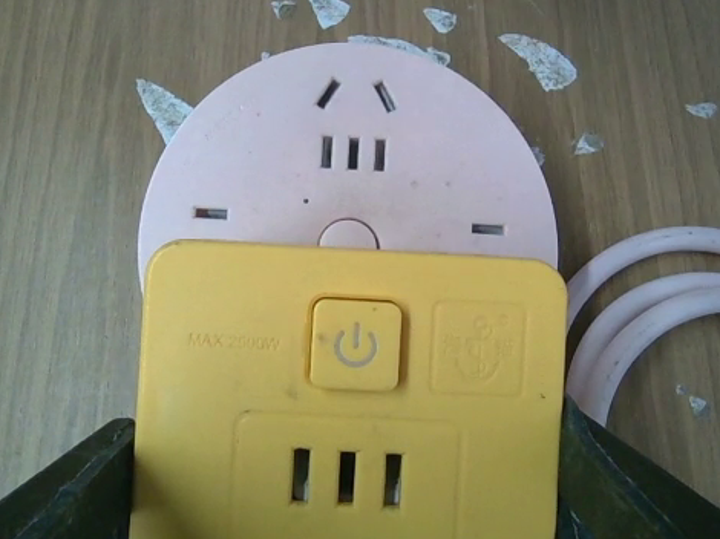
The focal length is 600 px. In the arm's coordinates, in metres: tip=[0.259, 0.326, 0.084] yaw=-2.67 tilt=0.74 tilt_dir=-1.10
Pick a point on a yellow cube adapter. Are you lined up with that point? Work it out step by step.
Yellow cube adapter: at (348, 411)
Spot straight below the gripper: (342, 447)
Error right in the image: about 0.001 m
Error up in the image: about 0.006 m
Image right, in the arm's axes = (cos(yaw), sin(yaw)) = (cos(-2.67), sin(-2.67)) = (-0.891, -0.454)
Image up, in the arm's axes = (-sin(yaw), cos(yaw)) = (0.454, -0.891)
Move = error right * image right + error up * image up = 0.001 * (-0.891, -0.454) + 0.006 * (0.454, -0.891) = (0.002, -0.006) m
New position = tip + move = (0.259, 0.326) + (0.002, -0.006) = (0.261, 0.320) m
Length of the move = sqrt(0.002^2 + (-0.006)^2) = 0.006 m
Lined up (within 0.02 m)? 0.006 < 0.02, so yes
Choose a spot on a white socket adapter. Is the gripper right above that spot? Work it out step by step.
White socket adapter: at (331, 146)
Spot straight below the gripper: (342, 447)
Error right in the image: about -0.002 m
Error up in the image: about 0.067 m
Image right, in the arm's axes = (cos(yaw), sin(yaw)) = (cos(-2.67), sin(-2.67)) = (-0.891, -0.454)
Image up, in the arm's axes = (-sin(yaw), cos(yaw)) = (0.454, -0.891)
Move = error right * image right + error up * image up = -0.002 * (-0.891, -0.454) + 0.067 * (0.454, -0.891) = (0.032, -0.059) m
New position = tip + move = (0.259, 0.326) + (0.032, -0.059) = (0.291, 0.267) m
Length of the move = sqrt(0.032^2 + (-0.059)^2) = 0.067 m
Lined up (within 0.02 m)? 0.067 >= 0.02, so no
